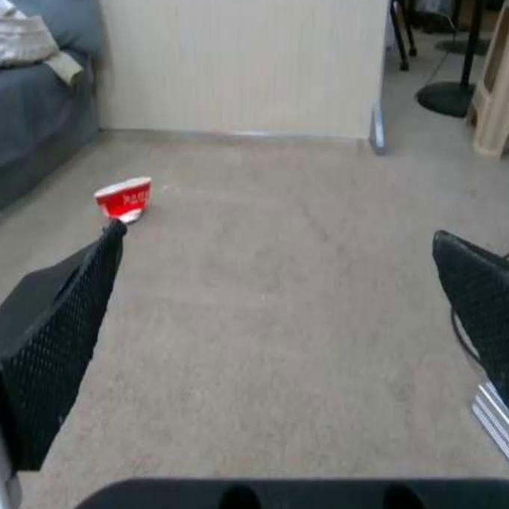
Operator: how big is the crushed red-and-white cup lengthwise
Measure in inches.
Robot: 5.3 inches
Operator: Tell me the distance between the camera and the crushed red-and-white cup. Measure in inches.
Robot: 41.0 inches
